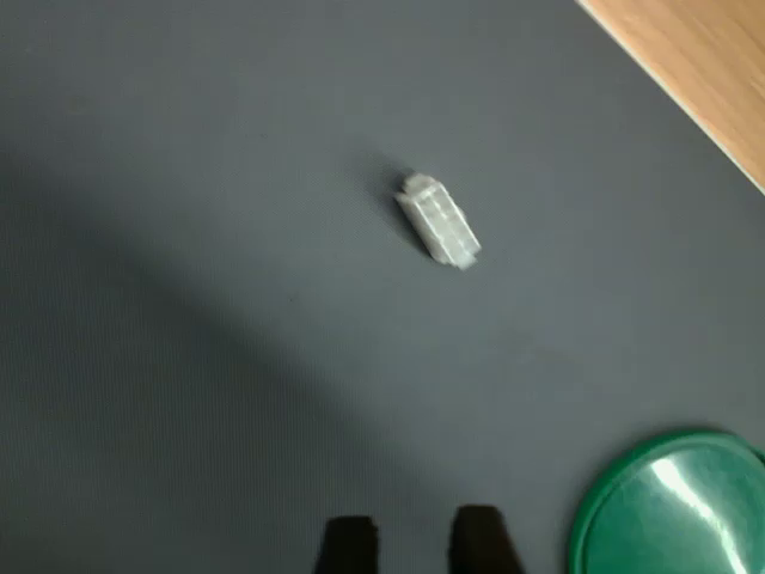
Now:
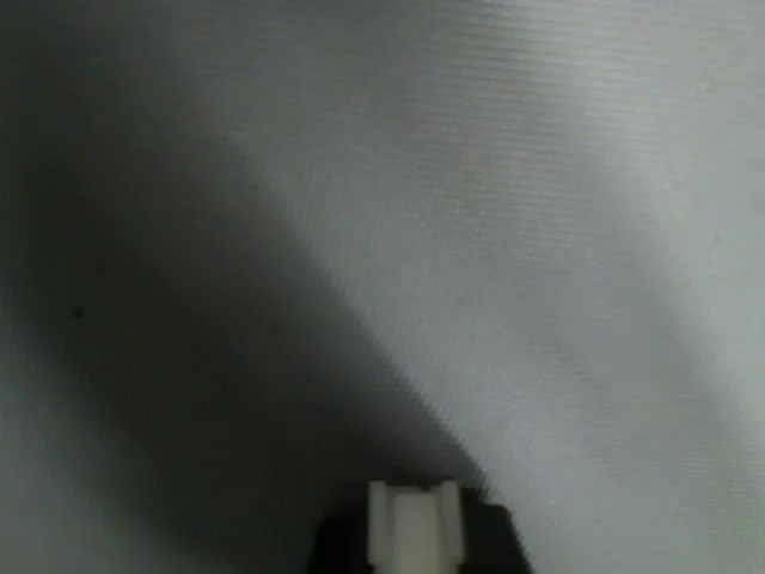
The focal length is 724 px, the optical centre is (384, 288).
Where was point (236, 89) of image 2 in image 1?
[295, 41]
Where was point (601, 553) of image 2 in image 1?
[502, 218]
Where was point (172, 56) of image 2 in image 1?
[273, 35]
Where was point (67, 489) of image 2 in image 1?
[265, 228]
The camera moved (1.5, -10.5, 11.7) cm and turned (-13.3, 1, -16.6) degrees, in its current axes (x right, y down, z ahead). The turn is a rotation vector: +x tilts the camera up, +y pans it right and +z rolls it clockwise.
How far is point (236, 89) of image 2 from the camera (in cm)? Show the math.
Same point in image 1: (295, 41)
Lens distortion: small
With the camera's turn undone = (295, 41) rotated by (13.3, -1, 16.6) degrees = (380, -185)
Disparity in y = -185 - 89 = -274 px
Pixels from centre = -185 - 288 = -473 px
Depth = (focal length · move down - pixels from centre · move ahead) / disparity = (724 · (-10.5) - (-473) · 11.7) / (-274) = (-7602 - (-5534.1)) / (-274) = -2067.9 / (-274) = 7.5 cm
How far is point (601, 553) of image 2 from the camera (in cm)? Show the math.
Same point in image 1: (502, 218)
Lens distortion: small
With the camera's turn undone = (502, 218) rotated by (13.3, -1, 16.6) degrees = (535, 82)
Disparity in y = 82 - 553 = -471 px
Pixels from centre = 82 - 288 = -206 px
Depth = (focal length · move down - pixels from centre · move ahead) / disparity = (724 · (-10.5) - (-206) · 11.7) / (-471) = (-7602 - (-2410.2)) / (-471) = -5191.8 / (-471) = 11.0 cm
